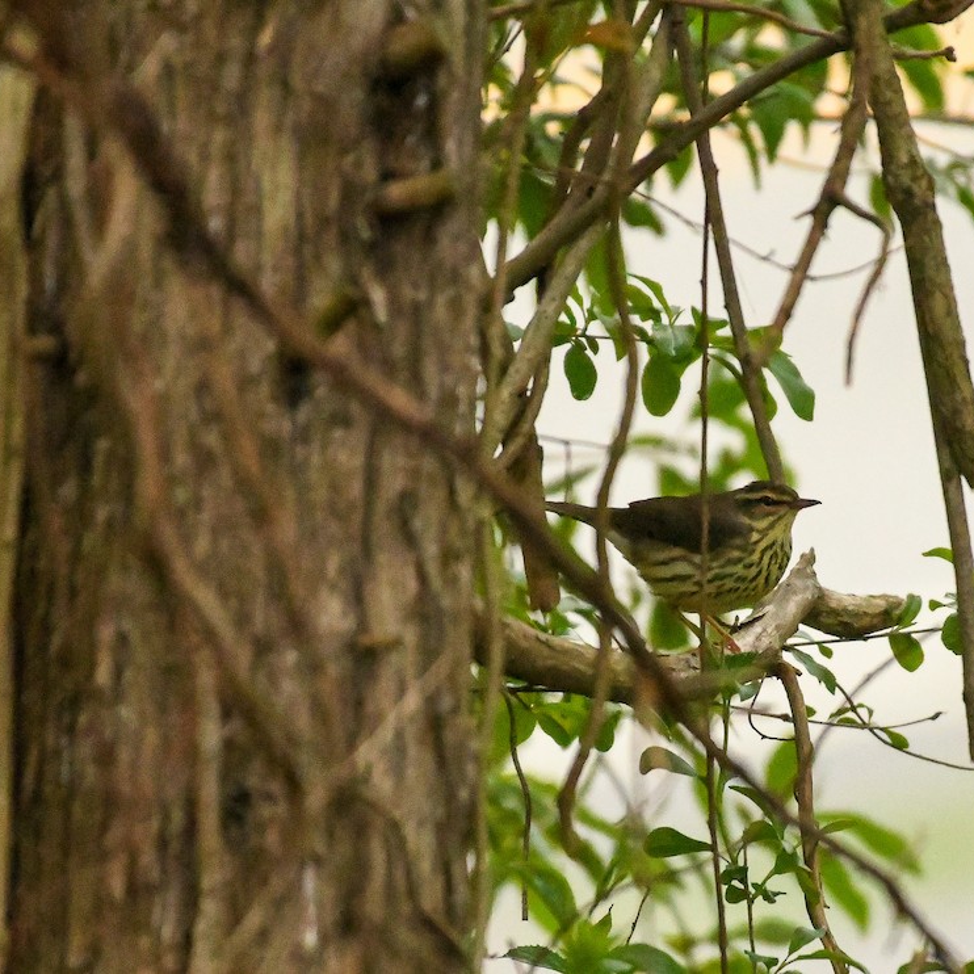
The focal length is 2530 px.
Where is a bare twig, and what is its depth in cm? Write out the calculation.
Location: (828, 204)
Edge pixels: (779, 345), (860, 55)
Span in pixels = √((860 - 779)² + (345 - 55)²) = 301 px
Physical span ≈ 13.1 cm
Depth = focal length · physical span / span in pixels = 2530 · 13.1 / 301 = 110.1 cm
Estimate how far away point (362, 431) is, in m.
0.992
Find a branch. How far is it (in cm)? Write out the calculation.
Location: (726, 265)
Edge pixels: (675, 15), (773, 478)
Span in pixels = √((773 - 675)² + (478 - 15)²) = 473 px
Physical span ≈ 25.7 cm
Depth = focal length · physical span / span in pixels = 2530 · 25.7 / 473 = 137.5 cm
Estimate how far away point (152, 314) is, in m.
0.966
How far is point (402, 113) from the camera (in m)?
1.005
